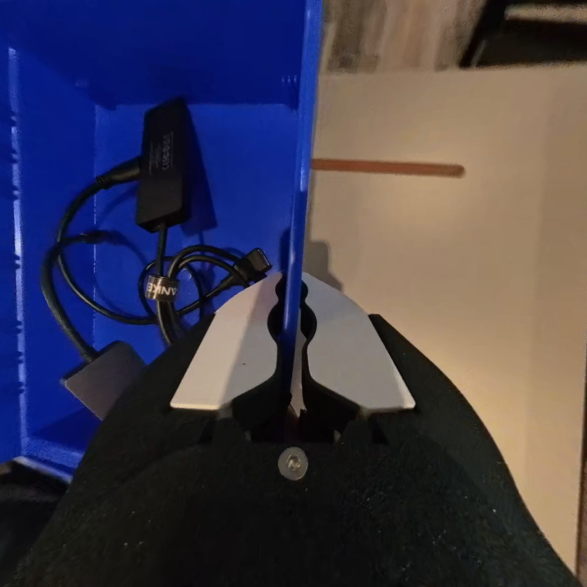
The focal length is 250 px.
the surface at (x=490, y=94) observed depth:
36 cm
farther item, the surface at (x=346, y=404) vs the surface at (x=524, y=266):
the surface at (x=524, y=266)
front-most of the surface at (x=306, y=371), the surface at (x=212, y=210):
the surface at (x=306, y=371)
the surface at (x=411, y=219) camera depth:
36 cm
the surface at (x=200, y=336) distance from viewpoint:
8 cm
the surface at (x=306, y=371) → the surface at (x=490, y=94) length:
51 cm
